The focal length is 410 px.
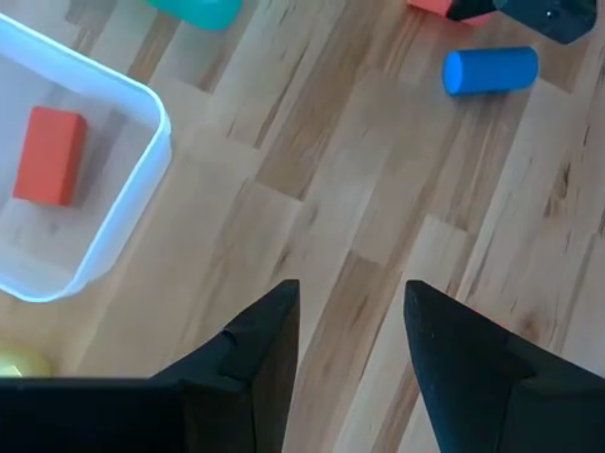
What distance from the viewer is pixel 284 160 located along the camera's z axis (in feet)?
0.962

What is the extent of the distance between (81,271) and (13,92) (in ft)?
0.496

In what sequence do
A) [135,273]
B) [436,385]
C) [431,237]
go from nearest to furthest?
[436,385], [135,273], [431,237]

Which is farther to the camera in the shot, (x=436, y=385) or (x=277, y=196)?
(x=277, y=196)

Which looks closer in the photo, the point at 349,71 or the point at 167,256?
the point at 167,256

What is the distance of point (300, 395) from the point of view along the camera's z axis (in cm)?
27.9

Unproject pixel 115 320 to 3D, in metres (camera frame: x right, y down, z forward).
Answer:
(-0.123, 0.062, 0.273)

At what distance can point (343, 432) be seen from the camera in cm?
28.0

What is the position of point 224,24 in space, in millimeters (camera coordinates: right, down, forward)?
(-56, -146, 297)

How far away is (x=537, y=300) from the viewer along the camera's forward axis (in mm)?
300

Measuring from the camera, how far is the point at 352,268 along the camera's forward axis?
0.290 metres

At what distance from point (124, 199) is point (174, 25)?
0.145 m

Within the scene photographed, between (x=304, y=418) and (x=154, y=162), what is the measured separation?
0.638 feet

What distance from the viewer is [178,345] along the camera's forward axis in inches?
10.84

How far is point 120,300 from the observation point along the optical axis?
275 mm

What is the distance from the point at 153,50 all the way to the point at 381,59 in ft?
0.543

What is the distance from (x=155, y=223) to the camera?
282mm
